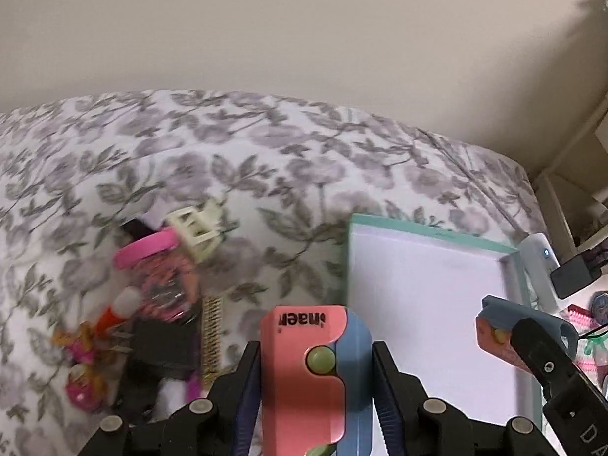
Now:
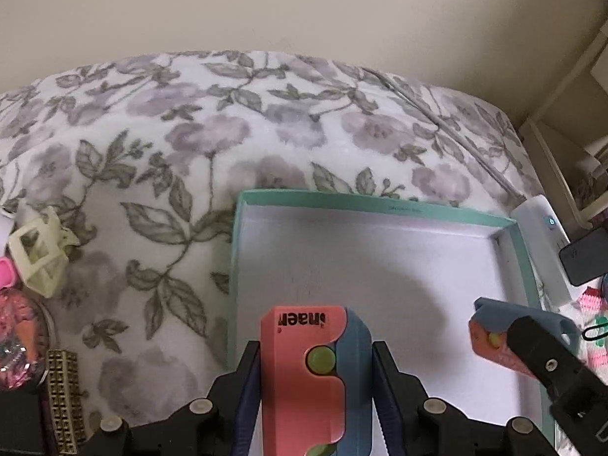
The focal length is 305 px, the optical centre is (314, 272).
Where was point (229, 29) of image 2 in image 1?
[321, 85]
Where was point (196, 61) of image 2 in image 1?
[297, 107]
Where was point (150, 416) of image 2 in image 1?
hidden
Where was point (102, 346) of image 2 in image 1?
[245, 300]
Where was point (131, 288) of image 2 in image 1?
[269, 265]
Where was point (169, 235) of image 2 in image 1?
[295, 234]
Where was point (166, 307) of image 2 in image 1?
[295, 280]
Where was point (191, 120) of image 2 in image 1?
[303, 157]
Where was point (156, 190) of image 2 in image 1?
[284, 203]
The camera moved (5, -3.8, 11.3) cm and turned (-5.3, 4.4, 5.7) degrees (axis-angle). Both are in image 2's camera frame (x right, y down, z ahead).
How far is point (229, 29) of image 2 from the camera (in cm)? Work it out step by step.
Same point in image 1: (321, 85)
Lens distortion: too large to triangulate
Depth ≈ 25.7 cm
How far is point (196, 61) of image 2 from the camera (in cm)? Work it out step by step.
Same point in image 1: (297, 107)
Lens distortion: too large to triangulate
Depth ≈ 25.5 cm
